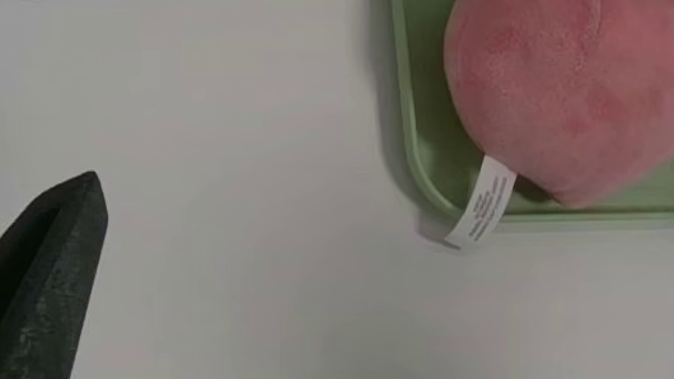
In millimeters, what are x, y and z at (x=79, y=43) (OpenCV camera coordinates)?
(-99, -56, 317)

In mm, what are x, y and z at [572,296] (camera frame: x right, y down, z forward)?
(110, 50, 379)

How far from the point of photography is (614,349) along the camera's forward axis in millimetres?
384

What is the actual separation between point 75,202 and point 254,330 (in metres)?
0.217

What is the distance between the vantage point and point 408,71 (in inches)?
14.12

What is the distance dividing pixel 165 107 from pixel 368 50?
0.309ft

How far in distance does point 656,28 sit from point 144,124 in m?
0.197

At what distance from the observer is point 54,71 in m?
0.311

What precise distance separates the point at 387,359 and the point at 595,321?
10.9 cm

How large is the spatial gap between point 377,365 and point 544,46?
5.64 inches

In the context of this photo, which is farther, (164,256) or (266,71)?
(266,71)

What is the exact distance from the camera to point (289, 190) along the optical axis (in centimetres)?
33.8

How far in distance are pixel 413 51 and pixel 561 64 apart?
8.1cm

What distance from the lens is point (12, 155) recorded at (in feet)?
0.985

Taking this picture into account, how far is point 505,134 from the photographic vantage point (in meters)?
0.330

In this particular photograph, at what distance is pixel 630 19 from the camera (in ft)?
1.000

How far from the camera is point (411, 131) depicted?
34.9cm

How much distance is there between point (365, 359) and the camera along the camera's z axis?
336mm

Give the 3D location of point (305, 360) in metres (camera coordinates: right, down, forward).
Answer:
(-0.012, 0.069, 0.327)

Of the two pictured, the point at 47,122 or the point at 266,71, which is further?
the point at 266,71
